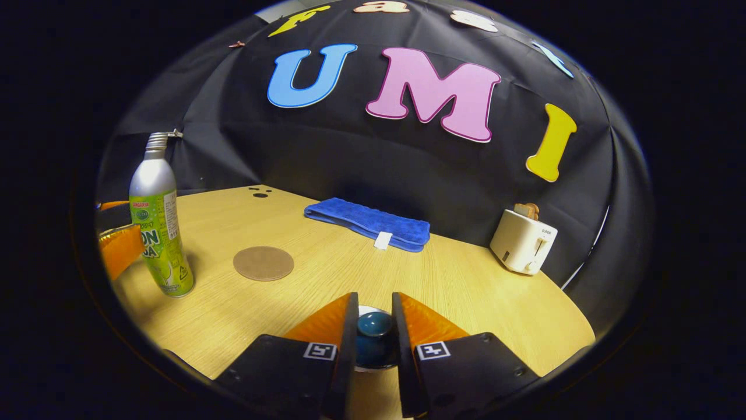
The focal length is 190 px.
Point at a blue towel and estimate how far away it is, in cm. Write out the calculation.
Location: (369, 224)
Endpoints: (304, 208), (428, 241)
Size in the image = √((428 - 304)² + (241 - 208)²) = 128 px
Real size ≈ 36.4 cm
Distance = focal length · real size / size in the image = 190 · 36.4 / 128 = 54.0 cm
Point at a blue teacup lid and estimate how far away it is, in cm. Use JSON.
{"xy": [374, 337], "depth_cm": 9.3}
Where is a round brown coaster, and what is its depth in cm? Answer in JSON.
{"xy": [263, 263], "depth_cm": 24.0}
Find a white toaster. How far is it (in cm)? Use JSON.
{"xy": [523, 247], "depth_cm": 38.7}
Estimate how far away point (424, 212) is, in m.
0.622
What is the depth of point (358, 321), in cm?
10.3
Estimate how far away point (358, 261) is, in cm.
34.2
